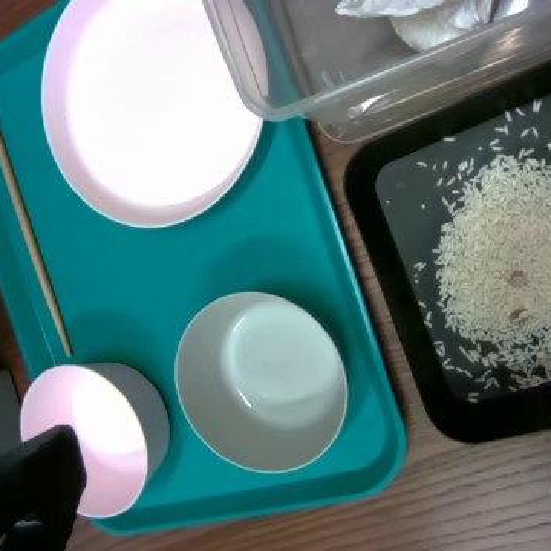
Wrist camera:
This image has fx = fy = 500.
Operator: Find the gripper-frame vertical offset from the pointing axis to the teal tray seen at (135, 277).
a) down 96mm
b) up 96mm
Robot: a) down 96mm
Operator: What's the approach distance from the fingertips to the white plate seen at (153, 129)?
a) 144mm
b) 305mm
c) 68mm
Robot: b) 305mm
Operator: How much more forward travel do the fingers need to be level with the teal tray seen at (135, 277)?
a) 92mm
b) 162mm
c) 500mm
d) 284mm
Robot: d) 284mm
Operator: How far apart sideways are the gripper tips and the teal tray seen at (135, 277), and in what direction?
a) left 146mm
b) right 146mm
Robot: a) left 146mm
